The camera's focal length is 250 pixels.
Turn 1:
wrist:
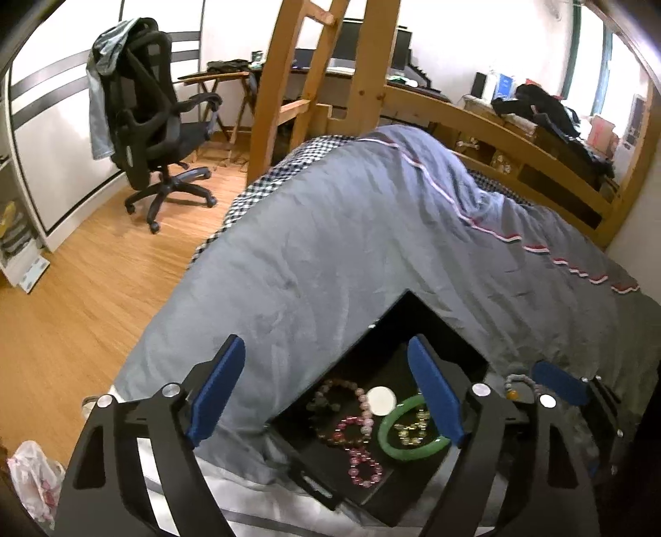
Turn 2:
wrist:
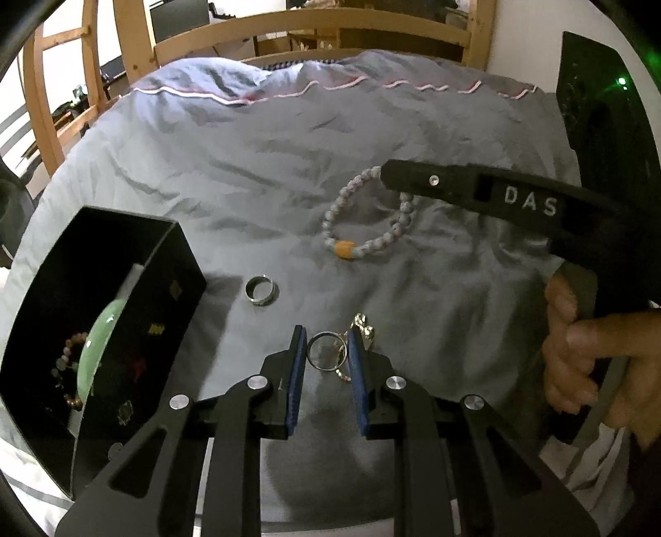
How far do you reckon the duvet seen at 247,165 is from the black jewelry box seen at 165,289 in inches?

about 5.9 in

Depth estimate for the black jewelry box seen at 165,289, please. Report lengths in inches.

about 4.9 in

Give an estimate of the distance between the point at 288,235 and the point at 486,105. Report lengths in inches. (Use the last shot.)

about 16.4 in

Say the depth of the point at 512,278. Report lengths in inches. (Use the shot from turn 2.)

about 6.2 in

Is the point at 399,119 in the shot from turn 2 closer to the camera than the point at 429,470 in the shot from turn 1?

no

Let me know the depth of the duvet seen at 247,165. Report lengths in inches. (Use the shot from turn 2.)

about 8.7 in

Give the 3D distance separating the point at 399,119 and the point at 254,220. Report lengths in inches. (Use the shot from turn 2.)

about 8.3 in

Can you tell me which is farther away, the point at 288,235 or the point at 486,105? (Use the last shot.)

the point at 486,105

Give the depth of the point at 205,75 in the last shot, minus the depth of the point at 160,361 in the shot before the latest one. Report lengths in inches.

5.7 in

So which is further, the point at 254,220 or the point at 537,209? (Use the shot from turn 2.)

the point at 254,220

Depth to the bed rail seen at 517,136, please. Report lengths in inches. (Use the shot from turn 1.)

about 20.6 in

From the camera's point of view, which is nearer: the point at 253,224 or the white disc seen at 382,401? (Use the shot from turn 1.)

the white disc seen at 382,401

